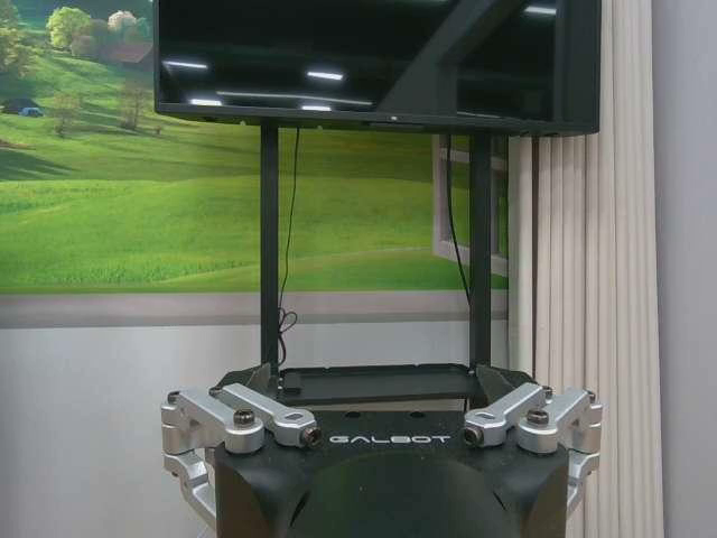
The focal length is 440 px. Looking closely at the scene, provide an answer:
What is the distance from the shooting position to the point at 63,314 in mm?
1090

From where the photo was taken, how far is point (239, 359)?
3.733 ft

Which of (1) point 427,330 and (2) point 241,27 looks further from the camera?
(1) point 427,330

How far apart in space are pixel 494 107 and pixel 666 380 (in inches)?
32.41

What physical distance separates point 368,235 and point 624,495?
3.030ft

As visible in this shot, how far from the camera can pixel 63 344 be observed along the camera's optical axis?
1.091 meters

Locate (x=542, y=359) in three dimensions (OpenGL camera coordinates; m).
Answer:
(0.467, -0.213, -1.074)

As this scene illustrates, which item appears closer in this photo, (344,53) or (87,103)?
(344,53)

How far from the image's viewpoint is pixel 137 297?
3.635ft

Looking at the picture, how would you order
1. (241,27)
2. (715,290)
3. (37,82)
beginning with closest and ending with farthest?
(241,27), (715,290), (37,82)

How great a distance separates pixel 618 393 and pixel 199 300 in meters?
1.086

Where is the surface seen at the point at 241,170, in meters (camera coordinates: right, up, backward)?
(-0.288, 0.263, -1.129)

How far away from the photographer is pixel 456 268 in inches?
47.00

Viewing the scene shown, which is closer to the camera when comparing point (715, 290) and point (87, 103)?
point (715, 290)

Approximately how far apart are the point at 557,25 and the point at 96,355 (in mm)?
1344

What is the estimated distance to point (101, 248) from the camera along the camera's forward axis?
1.097m

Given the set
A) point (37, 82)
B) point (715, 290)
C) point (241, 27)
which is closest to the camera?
point (241, 27)

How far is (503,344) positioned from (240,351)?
2.328 ft

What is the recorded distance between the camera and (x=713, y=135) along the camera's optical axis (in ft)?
3.218

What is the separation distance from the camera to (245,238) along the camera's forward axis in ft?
3.720

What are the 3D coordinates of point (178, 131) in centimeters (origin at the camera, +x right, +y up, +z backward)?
(-44.5, 36.0, -111.2)

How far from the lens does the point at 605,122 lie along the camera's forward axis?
108.2 centimetres

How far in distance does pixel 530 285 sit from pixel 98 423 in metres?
1.142
